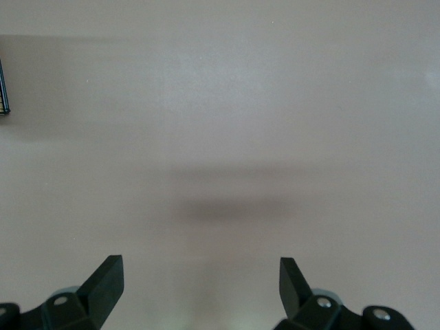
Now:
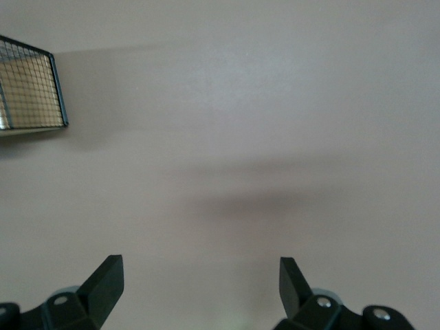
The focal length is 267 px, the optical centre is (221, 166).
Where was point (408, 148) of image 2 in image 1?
[348, 162]
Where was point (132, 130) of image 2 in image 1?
[79, 124]
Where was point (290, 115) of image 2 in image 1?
[240, 121]
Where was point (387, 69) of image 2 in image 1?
[332, 85]
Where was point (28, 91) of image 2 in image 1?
out of view
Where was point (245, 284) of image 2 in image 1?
[188, 285]
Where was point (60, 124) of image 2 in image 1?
[1, 110]
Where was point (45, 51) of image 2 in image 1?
out of view
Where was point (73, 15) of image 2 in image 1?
out of view
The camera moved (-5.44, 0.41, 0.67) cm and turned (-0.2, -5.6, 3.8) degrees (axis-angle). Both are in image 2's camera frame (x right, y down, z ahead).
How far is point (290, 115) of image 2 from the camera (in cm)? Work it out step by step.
Match in image 1: (240, 121)
Lens distortion: small
Corrected for the turn = (240, 121) rotated by (0.2, 5.6, -3.8) degrees = (263, 117)
Shift in x = 263 - 290 = -27 px
Pixels from centre = 263 - 221 = 42 px
Depth = (focal length * move right - pixels from centre * move ahead) / shift = (267 * (-5.44) - 42 * 0.67) / (-27) = (-1452.48 - 28.14) / (-27) = -1480.62 / (-27) = 54.8 cm
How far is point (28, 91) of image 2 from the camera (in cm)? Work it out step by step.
Match in image 1: out of view, so can't triangulate
Estimated depth: about 49.8 cm
